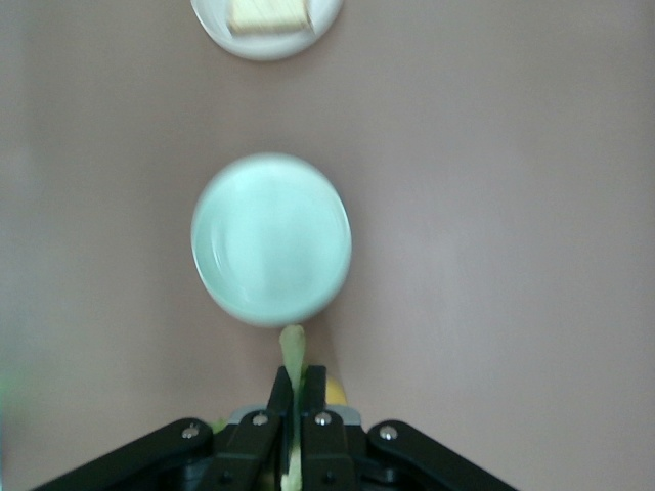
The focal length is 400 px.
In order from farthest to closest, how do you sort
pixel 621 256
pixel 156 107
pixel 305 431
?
pixel 156 107, pixel 621 256, pixel 305 431

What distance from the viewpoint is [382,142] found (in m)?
0.489

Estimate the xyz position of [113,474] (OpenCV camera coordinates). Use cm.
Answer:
(-5.2, 5.5, 9.4)

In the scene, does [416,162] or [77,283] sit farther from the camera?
[77,283]

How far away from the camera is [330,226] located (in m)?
0.486

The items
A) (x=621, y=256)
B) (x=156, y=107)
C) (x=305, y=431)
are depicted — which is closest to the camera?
(x=305, y=431)

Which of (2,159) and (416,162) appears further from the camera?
(2,159)

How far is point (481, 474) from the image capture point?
0.094 m

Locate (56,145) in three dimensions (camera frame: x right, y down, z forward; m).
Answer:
(-0.387, -0.144, 0.556)

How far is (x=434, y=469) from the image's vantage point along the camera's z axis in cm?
9.5

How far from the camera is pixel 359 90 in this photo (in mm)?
494

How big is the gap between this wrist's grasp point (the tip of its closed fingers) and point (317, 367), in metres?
0.016

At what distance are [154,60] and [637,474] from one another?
2.561ft

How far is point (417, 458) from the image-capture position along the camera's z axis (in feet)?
0.324

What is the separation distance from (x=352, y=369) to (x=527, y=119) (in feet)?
1.206

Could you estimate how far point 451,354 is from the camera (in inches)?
18.62

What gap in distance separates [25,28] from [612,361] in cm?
88.9

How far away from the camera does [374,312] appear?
0.487 metres

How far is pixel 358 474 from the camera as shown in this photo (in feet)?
0.350

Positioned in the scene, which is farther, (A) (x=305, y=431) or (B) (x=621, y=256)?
(B) (x=621, y=256)

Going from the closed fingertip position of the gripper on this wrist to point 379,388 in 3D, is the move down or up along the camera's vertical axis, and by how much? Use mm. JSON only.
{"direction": "down", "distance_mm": 113}

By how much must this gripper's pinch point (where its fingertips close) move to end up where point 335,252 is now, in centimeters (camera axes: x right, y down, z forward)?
(1.7, -5.4, 31.9)

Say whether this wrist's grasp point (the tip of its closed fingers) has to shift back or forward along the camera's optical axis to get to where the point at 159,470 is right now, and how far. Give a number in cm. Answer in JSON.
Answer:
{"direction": "back", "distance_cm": 6.7}

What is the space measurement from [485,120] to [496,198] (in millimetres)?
96

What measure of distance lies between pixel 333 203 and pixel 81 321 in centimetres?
38.9

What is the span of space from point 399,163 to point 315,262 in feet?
0.524

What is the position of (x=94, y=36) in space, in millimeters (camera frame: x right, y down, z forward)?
(-330, -296, 550)
